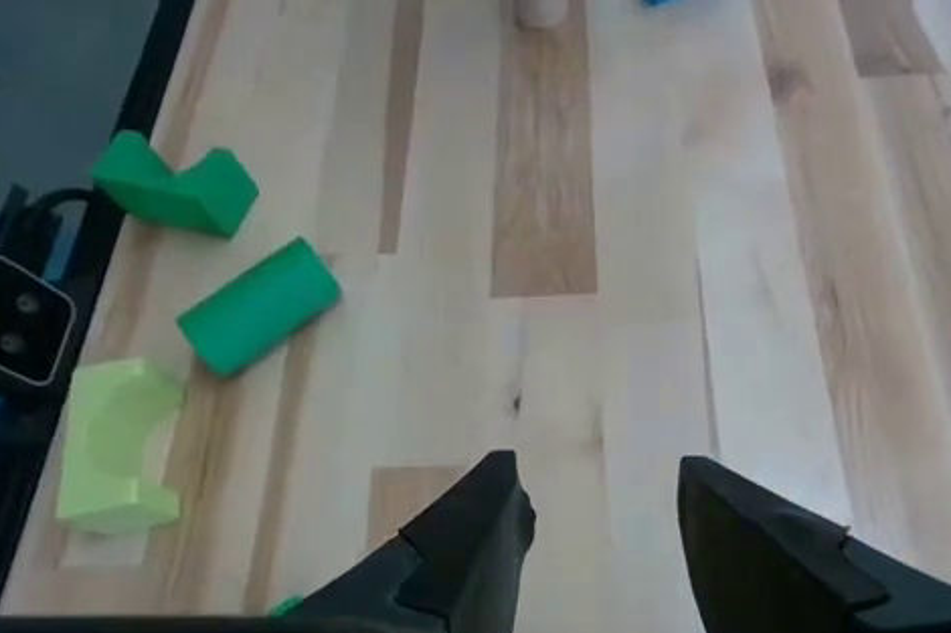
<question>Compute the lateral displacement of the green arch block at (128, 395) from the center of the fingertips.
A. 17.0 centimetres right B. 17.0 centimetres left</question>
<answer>B.</answer>
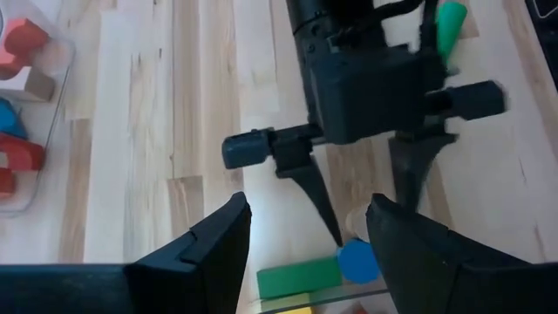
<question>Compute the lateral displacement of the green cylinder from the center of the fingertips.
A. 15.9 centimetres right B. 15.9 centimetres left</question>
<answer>A.</answer>
